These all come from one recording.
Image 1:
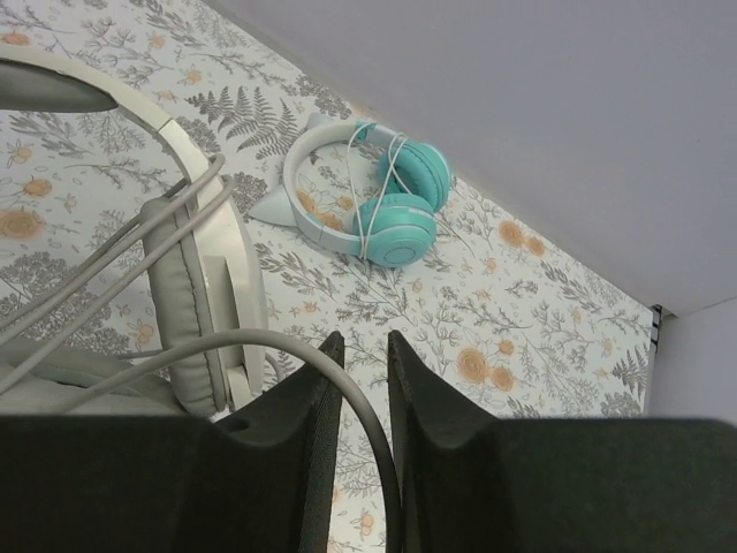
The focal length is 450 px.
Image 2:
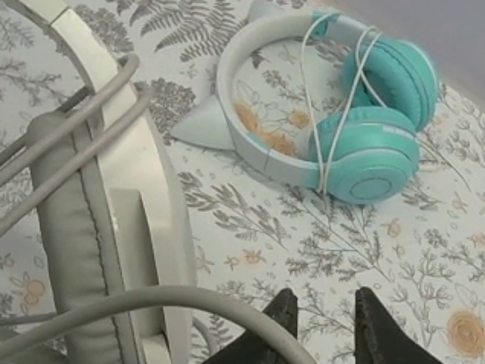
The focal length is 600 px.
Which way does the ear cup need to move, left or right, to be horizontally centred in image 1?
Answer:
right
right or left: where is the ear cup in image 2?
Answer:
left
